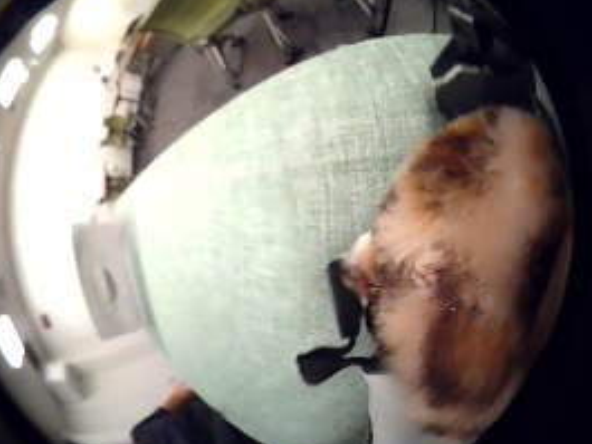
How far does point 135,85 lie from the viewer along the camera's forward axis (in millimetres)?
1782

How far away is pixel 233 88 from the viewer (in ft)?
3.084

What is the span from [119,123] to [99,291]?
296.6 centimetres

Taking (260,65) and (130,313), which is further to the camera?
(260,65)

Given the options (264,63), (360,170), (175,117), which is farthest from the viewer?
(175,117)

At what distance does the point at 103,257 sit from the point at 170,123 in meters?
1.977

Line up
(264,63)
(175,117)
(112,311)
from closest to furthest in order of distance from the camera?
(112,311)
(264,63)
(175,117)

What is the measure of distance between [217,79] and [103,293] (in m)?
1.660

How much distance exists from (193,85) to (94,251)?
6.240 feet

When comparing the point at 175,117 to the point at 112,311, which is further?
the point at 175,117

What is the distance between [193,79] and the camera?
1226mm

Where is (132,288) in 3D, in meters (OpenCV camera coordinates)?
(-0.414, 0.208, 0.317)

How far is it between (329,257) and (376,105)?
88 mm

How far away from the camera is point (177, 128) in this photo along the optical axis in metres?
1.357

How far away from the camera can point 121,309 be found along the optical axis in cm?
28.3

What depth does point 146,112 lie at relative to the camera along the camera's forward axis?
66.63 inches

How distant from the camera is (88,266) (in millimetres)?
212

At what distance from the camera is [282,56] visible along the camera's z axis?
0.789 meters

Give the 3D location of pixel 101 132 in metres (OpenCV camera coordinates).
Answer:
(-3.322, -1.536, 1.465)

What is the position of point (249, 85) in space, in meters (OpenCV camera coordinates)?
(-0.259, -0.925, 0.923)

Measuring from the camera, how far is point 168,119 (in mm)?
1465

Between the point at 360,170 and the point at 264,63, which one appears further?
the point at 264,63

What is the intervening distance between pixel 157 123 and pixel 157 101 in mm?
553
